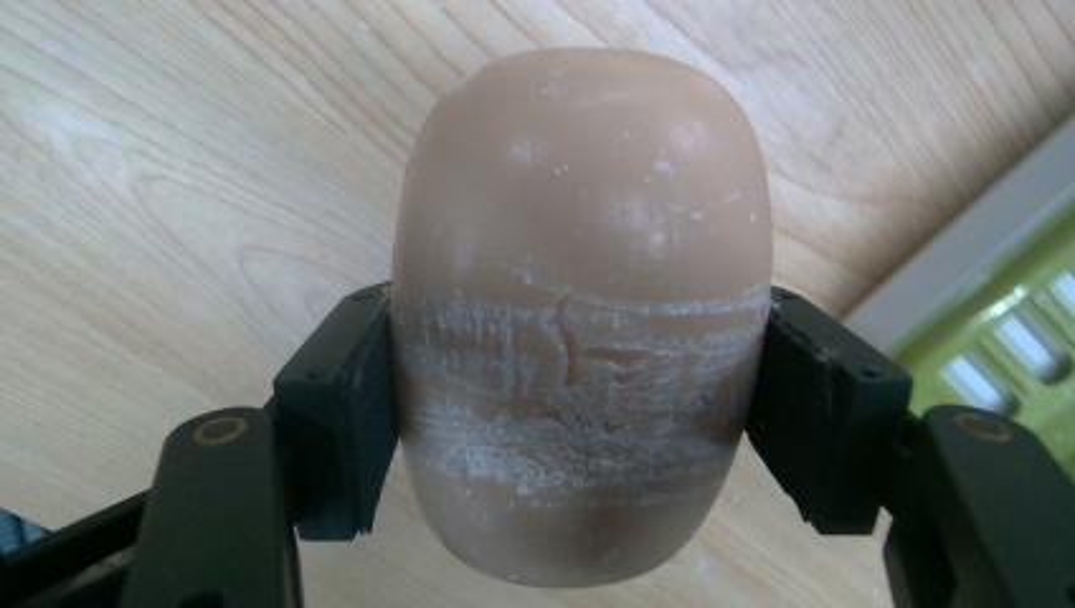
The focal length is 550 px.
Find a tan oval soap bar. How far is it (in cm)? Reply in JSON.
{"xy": [579, 269], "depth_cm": 6.8}
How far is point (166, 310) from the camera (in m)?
0.154
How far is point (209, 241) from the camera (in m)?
0.146
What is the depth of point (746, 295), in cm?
7.7
